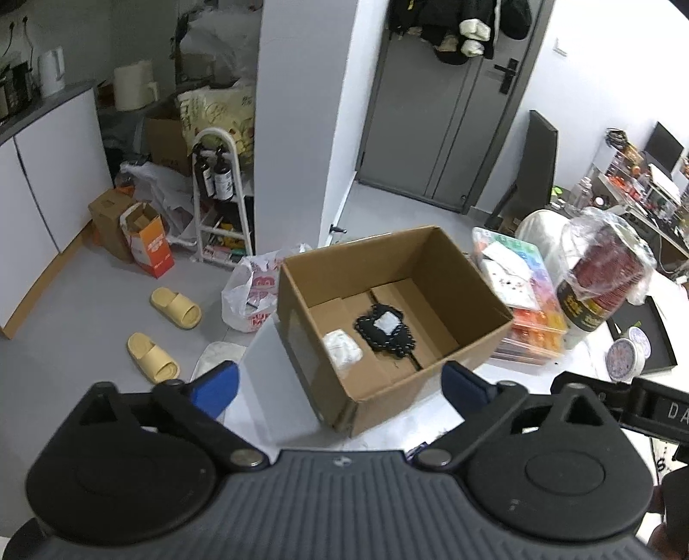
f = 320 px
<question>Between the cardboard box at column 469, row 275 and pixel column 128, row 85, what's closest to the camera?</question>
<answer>The cardboard box at column 469, row 275</answer>
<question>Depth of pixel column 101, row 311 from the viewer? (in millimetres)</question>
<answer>1072 mm</answer>
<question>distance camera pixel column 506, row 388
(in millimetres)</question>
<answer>90 mm</answer>
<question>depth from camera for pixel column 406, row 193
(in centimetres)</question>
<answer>193.0 cm</answer>
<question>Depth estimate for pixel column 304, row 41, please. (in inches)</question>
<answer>25.3 in</answer>
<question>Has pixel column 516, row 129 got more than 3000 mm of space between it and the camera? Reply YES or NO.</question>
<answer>NO</answer>
